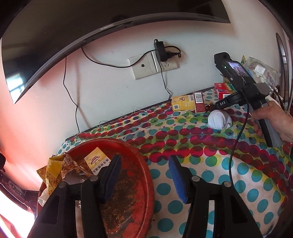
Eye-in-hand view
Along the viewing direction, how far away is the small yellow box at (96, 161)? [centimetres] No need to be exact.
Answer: Somewhere near 23 centimetres.
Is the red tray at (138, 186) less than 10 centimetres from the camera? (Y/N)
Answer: N
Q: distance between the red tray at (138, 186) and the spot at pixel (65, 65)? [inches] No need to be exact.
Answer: I get 18 inches.
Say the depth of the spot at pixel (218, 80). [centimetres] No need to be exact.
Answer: Roughly 43 centimetres.
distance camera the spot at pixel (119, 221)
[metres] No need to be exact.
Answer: That's 0.14 metres.
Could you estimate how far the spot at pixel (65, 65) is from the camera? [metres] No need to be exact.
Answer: About 0.30 metres from the camera.
